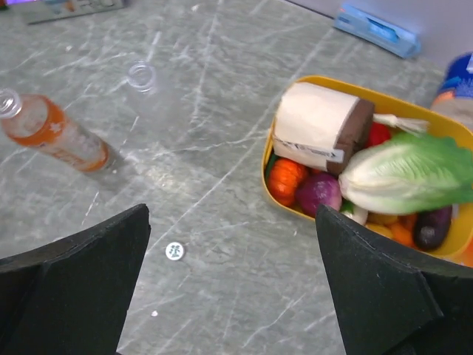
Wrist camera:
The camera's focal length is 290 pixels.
(1) how much do we shift the wrist sideways to center the fingers on the yellow vegetable basket at (457, 248)
Solution: 30.3cm to the right.
(2) Is the bottle at (33, 122) right of the gripper or left of it?
Solution: Left.
(3) From the tips of the fingers, how far forward along the approach axis is the yellow vegetable basket at (457, 248)?
Solution: Around 9.9cm.
(4) Find the depth of the bottle at (33, 122).
Solution: Around 32.2cm.
